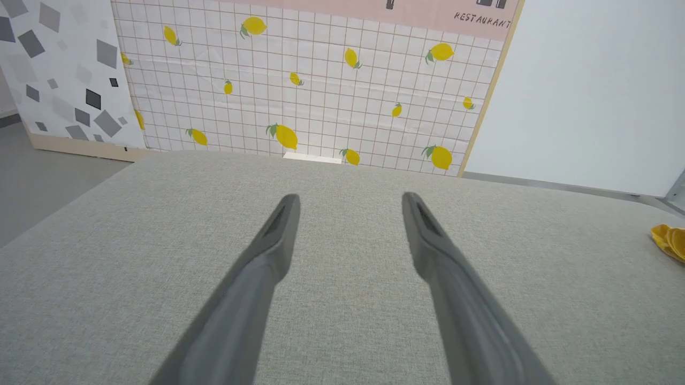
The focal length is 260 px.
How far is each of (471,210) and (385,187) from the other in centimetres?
12.9

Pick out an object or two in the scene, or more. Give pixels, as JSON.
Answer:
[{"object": "garment", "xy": [669, 241]}]

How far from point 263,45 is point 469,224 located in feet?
2.636

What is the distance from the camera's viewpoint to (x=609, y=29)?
870 millimetres

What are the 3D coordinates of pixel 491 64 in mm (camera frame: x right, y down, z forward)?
(476, -375, 817)

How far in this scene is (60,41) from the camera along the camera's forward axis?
830 millimetres

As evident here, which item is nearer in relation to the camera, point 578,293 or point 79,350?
point 79,350

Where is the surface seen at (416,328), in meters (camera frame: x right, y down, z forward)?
(0.062, 0.122, 0.214)

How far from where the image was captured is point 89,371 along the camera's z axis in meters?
0.166

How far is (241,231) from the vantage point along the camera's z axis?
28.9cm

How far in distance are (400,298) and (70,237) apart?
0.350 metres

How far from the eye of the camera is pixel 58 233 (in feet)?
0.888

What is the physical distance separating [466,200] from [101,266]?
17.95 inches

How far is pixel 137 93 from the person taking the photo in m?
0.916

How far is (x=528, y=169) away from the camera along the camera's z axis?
1164 millimetres

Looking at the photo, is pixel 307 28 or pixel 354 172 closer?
pixel 354 172

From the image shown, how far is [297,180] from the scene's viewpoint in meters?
0.399

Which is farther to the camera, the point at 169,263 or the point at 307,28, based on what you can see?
the point at 307,28
